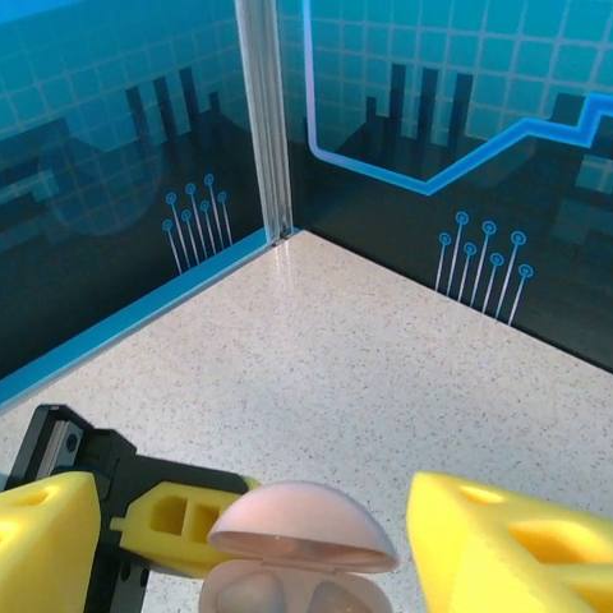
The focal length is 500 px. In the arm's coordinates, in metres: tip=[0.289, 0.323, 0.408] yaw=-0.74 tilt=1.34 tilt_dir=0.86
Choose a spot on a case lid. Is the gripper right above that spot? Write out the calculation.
Case lid: pixel (291, 522)
Going straight down, the gripper lands at: (275, 603)
Offset right in the image ~ 0.006 m
Offset up in the image ~ 0.011 m
Image right, in the arm's axes = (cos(yaw), sin(yaw)) = (cos(-0.74), sin(-0.74)) = (0.738, -0.674)
Image up, in the arm's axes = (-sin(yaw), cos(yaw)) = (0.674, 0.738)
Move = offset right * image right + offset up * image up = 0.006 * (0.738, -0.674) + 0.011 * (0.674, 0.738) = (0.012, 0.004) m
Target = tip + move = (0.289, 0.323) + (0.012, 0.004) = (0.301, 0.327) m
Distance to move = sqrt(0.012**2 + 0.004**2) = 0.013 m
Lined up (within 0.02 m)? 0.013 < 0.02, so yes
